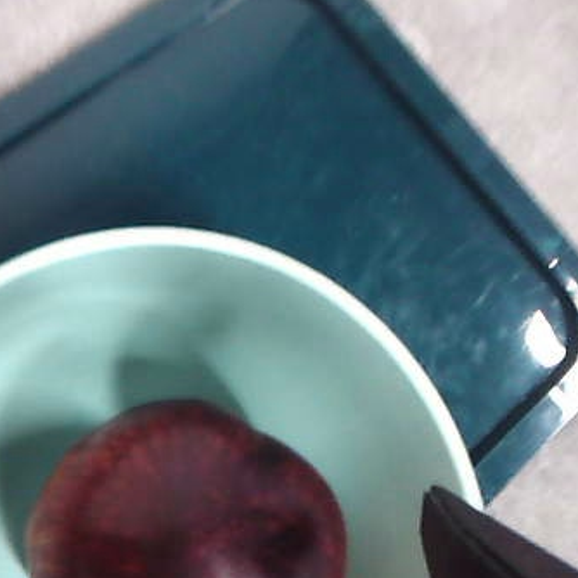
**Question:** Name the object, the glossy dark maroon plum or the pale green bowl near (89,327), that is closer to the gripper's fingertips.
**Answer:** glossy dark maroon plum

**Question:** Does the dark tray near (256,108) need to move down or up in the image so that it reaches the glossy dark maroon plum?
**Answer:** down

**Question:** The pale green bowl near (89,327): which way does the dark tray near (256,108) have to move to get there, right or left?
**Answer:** left

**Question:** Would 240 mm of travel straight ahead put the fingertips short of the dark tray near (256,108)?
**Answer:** Nope

